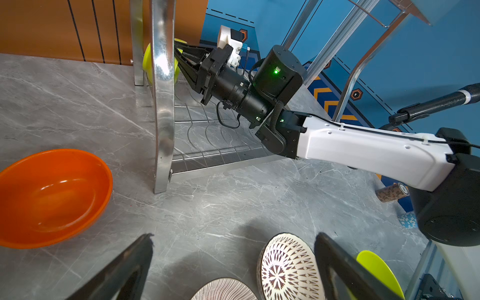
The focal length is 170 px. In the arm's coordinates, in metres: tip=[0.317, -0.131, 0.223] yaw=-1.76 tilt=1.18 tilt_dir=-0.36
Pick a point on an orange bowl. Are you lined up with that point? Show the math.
Orange bowl: at (55, 186)
Going straight down, the gripper lands at: (179, 272)
Offset right in the image ≈ -0.180 m
Offset up in the image ≈ 0.080 m
Image right, in the arm's axes = (cos(yaw), sin(yaw)) = (cos(-1.76), sin(-1.76)) = (-0.188, -0.982)
Image up, in the arm's axes = (-sin(yaw), cos(yaw)) = (0.982, -0.188)
Move = offset right × image right + offset up × image up = -0.180 × (-0.188, -0.982) + 0.080 × (0.982, -0.188) = (0.112, 0.162) m
Goal = tip + move = (0.317, -0.131) + (0.112, 0.162) = (0.429, 0.031) m
Length of the move = √(0.112² + 0.162²) = 0.197 m
Lined up (within 0.02 m)? 0.197 ≥ 0.02, so no
